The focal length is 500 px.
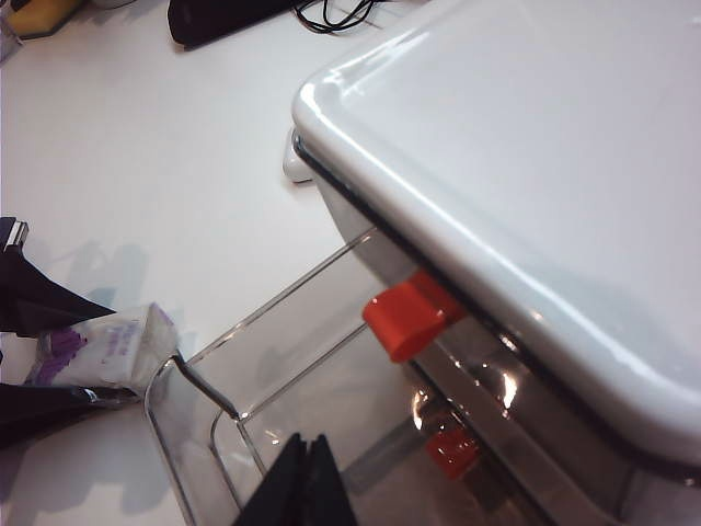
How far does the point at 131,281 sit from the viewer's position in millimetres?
352

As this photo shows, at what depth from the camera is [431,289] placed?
122 millimetres

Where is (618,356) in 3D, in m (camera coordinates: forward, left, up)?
(0.073, -0.038, -0.014)

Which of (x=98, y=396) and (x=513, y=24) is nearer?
(x=513, y=24)

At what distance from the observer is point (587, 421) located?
0.08 metres

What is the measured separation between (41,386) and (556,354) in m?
0.28

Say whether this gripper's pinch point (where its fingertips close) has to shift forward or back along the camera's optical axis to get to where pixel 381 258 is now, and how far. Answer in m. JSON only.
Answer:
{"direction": "forward", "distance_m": 0.050}

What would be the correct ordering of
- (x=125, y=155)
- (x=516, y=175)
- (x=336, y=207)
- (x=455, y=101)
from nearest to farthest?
(x=516, y=175), (x=455, y=101), (x=336, y=207), (x=125, y=155)

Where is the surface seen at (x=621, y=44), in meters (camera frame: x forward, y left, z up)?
(0.118, -0.062, 0.051)

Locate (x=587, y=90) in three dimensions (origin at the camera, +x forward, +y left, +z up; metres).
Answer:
(0.111, -0.051, 0.038)

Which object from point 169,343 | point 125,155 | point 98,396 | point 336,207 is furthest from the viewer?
point 125,155

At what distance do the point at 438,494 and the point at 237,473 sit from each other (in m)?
0.10

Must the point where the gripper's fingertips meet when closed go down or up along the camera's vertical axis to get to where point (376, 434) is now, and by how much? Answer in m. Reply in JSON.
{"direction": "down", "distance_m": 0.045}

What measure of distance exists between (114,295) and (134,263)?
28mm

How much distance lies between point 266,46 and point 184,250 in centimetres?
27.4

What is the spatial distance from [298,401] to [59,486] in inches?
5.38

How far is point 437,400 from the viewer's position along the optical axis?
23.9 cm

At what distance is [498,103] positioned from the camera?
11.6 cm

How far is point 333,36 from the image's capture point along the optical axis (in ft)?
1.63

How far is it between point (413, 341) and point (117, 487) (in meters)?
0.22

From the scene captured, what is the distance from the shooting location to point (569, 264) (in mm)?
85

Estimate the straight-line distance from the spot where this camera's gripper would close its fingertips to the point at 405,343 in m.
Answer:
0.04

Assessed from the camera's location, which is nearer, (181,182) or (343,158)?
(343,158)

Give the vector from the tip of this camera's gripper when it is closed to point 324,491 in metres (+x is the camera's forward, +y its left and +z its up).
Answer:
(-0.015, -0.004, 0.000)

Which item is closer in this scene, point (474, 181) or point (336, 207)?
point (474, 181)

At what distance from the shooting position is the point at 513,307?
0.276ft

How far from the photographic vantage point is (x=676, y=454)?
6.9cm
